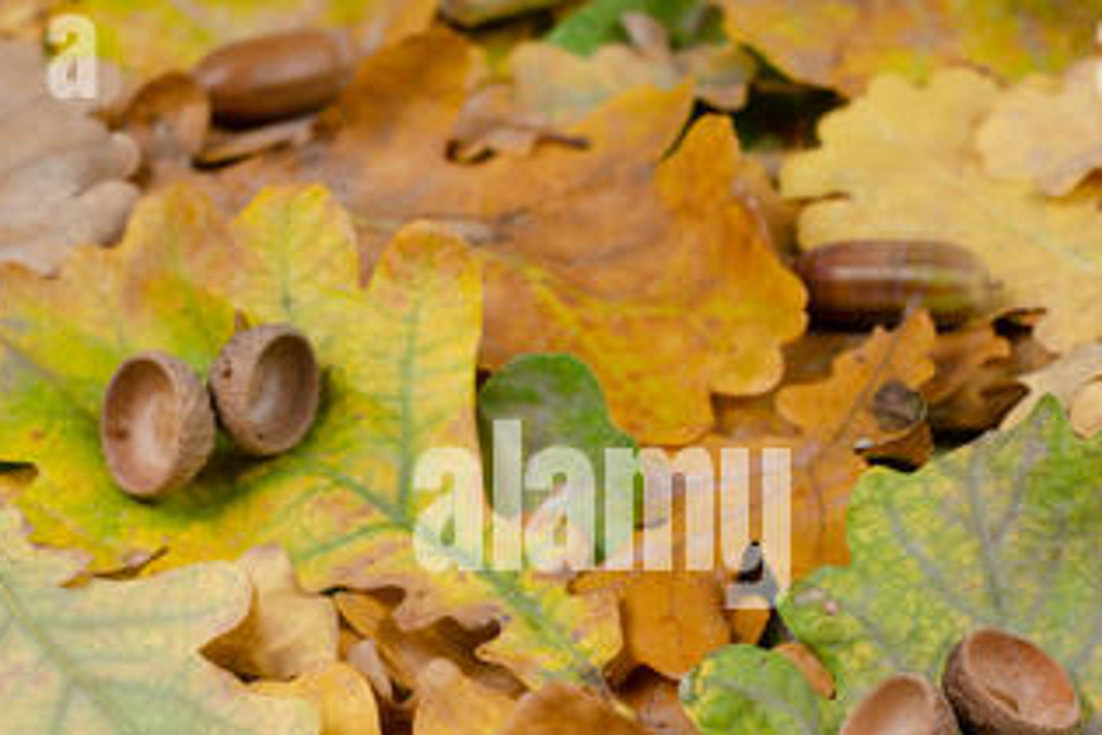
1. Which of these is closer to the viewer: the fallen leaf at (344, 446) or the brown acorn at (274, 75)?
Should be the fallen leaf.
2. The acorn at (893, 281): more than 8 inches from the lens or not? Answer yes or no.
Yes.
3. If you measured straight from the acorn at (893, 281) to the brown acorn at (274, 75) with a ruler, what would you get?
4.5 inches
4. Find the distance between the point at (893, 400) and the camera.
Around 15.4 inches.
